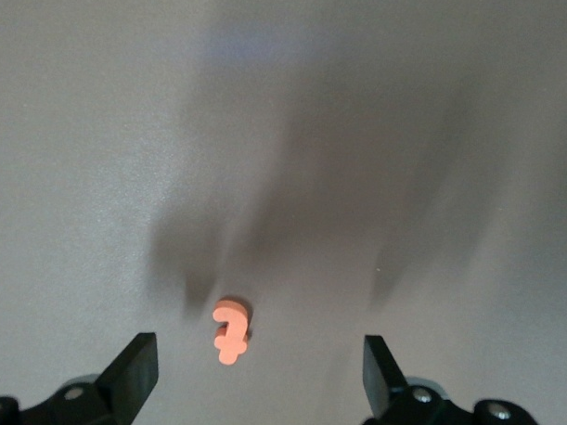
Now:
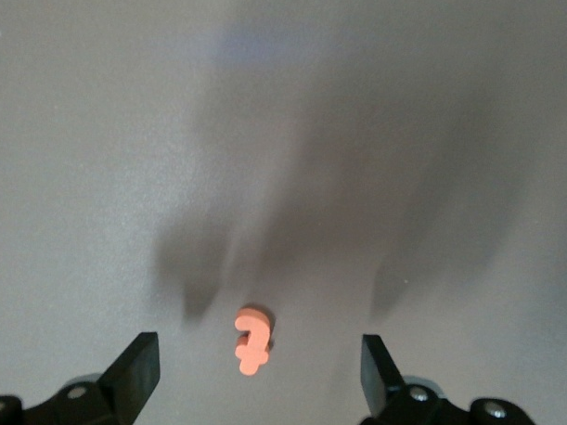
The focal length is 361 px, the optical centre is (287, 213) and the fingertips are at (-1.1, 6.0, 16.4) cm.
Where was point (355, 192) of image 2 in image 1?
[347, 184]
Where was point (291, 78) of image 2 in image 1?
[278, 74]
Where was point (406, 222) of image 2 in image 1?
[399, 212]
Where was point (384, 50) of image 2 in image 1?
[371, 46]
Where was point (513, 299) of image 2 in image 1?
[497, 284]
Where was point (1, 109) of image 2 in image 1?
out of view
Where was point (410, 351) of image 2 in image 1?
[404, 340]
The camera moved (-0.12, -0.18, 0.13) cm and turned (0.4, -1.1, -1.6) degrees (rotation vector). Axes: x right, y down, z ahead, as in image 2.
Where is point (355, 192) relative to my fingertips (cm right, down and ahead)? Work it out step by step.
In image 1: (347, 184)
Lens distortion: small
With the camera's turn undone = (347, 184) rotated by (-0.4, 1.1, 1.6) degrees = (355, 188)
Shift in y = 188 - 192 = -4 px, too small to triangulate
Estimated depth ≈ 16.5 cm
Right of the camera = (x - centre x) * depth / focal length = (355 - 287) * 16.5 / 361 = 3.1 cm
Down from the camera = (y - centre y) * depth / focal length = (192 - 213) * 16.5 / 361 = -1.0 cm
Offset = (right, down, depth) - fingertips = (3.1, -1.0, 16.5) - (-1.1, 6.0, 16.4) = (4.2, -7.0, 0.1) cm
Between the fingers? no
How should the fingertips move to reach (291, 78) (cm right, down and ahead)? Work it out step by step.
In image 1: (278, 74)
Lens distortion: small
With the camera's turn undone = (278, 74) rotated by (-0.4, 1.1, 1.6) degrees = (289, 77)
Shift in x = 289 - 291 = -2 px, too small to triangulate
Estimated depth ≈ 15.5 cm
Right of the camera = (x - centre x) * depth / focal length = (291 - 287) * 15.5 / 361 = 0.2 cm
Down from the camera = (y - centre y) * depth / focal length = (78 - 213) * 15.5 / 361 = -5.8 cm
Offset = (right, down, depth) - fingertips = (0.2, -5.8, 15.5) - (-1.1, 6.0, 16.4) = (1.3, -11.8, -0.9) cm
Between the fingers? no
